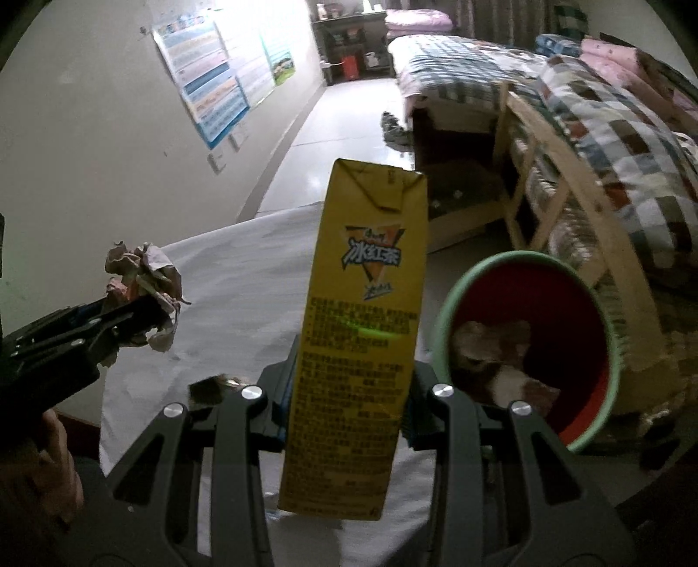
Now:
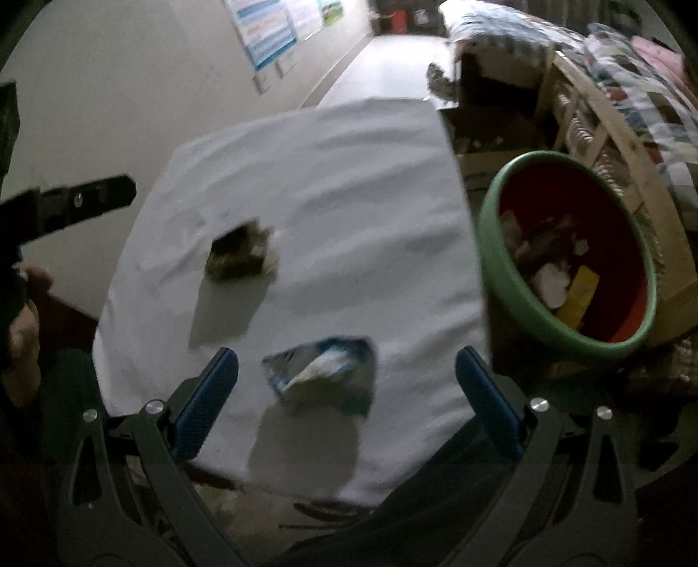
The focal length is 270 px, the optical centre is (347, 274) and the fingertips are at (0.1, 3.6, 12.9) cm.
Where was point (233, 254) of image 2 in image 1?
[210, 403]
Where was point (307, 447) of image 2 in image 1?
[302, 550]
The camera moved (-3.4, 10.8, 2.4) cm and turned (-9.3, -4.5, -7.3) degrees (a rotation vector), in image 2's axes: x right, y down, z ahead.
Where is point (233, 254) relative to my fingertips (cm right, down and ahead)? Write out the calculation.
In image 1: (210, 403)
Lens distortion: too large to triangulate
Estimated depth ~ 26.9 cm
Right of the camera ~ -12.1 cm
Down from the camera ~ -2.1 cm
Offset = (right, down, depth) - fingertips = (-12.1, -2.1, 26.9) - (0.1, 3.6, 12.9) = (-12.2, -5.7, 14.0) cm
Between the fingers? no
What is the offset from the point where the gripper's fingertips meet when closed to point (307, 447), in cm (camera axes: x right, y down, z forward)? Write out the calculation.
In image 1: (302, 550)
Lens distortion: too large to triangulate
Estimated depth ~ 19.0 cm
Right of the camera ~ -3.3 cm
Down from the camera ~ 14.6 cm
Offset = (right, down, depth) - fingertips = (-3.3, 14.6, 19.0) - (0.1, 3.6, 12.9) = (-3.4, 11.0, 6.1) cm
Between the fingers? no
